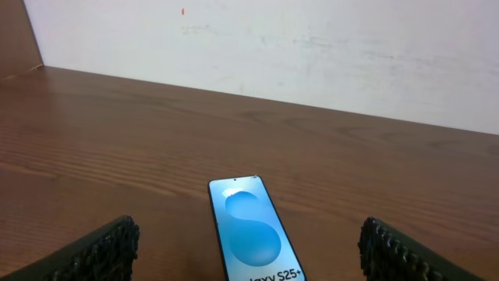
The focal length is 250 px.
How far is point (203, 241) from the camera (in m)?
0.27
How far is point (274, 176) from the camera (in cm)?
37.7
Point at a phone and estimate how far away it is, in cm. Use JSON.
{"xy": [259, 256], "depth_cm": 25.4}
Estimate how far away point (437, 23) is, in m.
0.51
